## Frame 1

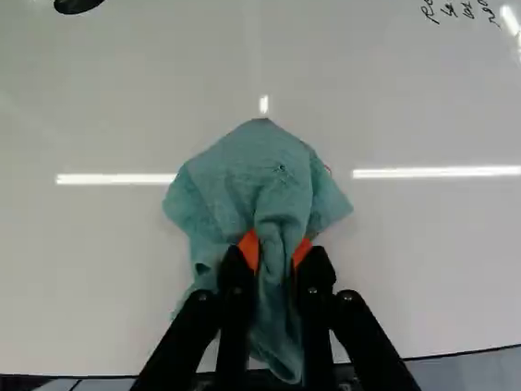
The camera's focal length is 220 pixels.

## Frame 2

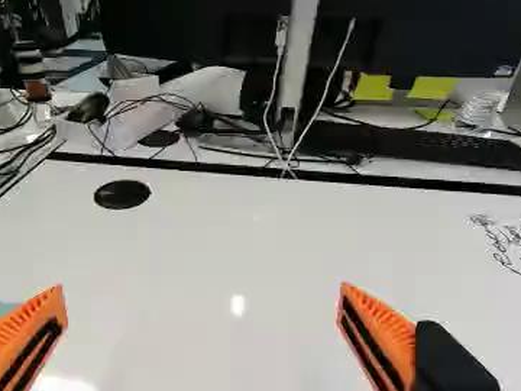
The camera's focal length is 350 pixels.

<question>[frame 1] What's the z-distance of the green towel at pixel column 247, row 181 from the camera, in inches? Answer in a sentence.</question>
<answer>The green towel at pixel column 247, row 181 is at a depth of 6 inches.</answer>
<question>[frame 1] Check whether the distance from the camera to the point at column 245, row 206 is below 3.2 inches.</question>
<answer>no</answer>
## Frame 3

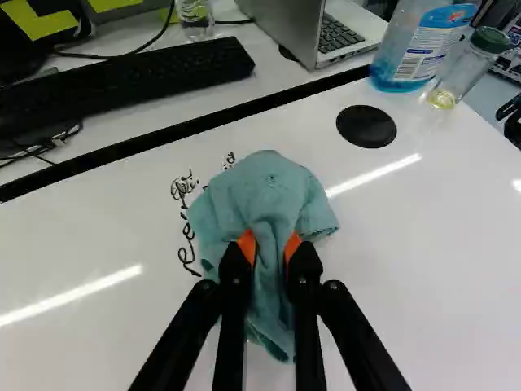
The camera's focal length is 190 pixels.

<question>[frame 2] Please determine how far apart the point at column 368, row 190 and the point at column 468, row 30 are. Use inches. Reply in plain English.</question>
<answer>Straight-line distance, the point at column 368, row 190 to the point at column 468, row 30: 12 inches.</answer>
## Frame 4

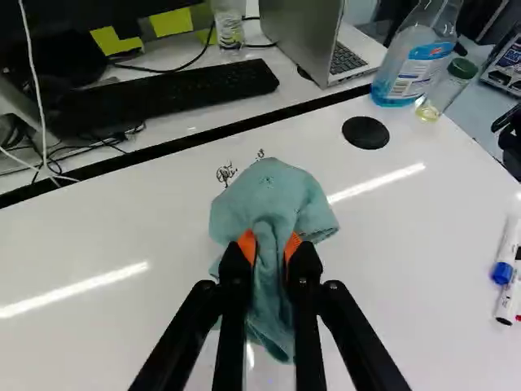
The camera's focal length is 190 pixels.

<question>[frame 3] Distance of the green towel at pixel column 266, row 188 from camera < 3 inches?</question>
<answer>no</answer>
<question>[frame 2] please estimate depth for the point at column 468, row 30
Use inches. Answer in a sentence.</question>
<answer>The image puts the point at column 468, row 30 at a depth of 25 inches.</answer>
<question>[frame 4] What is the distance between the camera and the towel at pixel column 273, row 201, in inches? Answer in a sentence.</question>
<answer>The z-distance from the camera to the towel at pixel column 273, row 201 is 6 inches.</answer>
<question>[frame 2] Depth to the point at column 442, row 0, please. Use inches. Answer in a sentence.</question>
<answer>The distance between the lens and the point at column 442, row 0 is 23 inches.</answer>
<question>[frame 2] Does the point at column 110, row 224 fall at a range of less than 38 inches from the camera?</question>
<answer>yes</answer>
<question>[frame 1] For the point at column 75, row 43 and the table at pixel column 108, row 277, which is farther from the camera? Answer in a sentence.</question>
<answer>For the point at column 75, row 43 versus the table at pixel column 108, row 277, the deeper object is the point at column 75, row 43.</answer>
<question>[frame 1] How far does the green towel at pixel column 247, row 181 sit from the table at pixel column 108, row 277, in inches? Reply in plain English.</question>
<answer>Straight-line distance, the table at pixel column 108, row 277 to the green towel at pixel column 247, row 181: 6 inches.</answer>
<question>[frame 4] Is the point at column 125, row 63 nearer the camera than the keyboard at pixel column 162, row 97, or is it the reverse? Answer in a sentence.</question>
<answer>Comparing the point at column 125, row 63 and the keyboard at pixel column 162, row 97, the smaller distance from the camera belongs to the keyboard at pixel column 162, row 97.</answer>
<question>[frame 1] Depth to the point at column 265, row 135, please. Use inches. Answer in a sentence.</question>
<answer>The point at column 265, row 135 sits 7 inches from the camera.</answer>
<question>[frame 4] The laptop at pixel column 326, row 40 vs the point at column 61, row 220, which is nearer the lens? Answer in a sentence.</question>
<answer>From the camera's viewpoint, the closer of the laptop at pixel column 326, row 40 and the point at column 61, row 220 is the point at column 61, row 220.</answer>
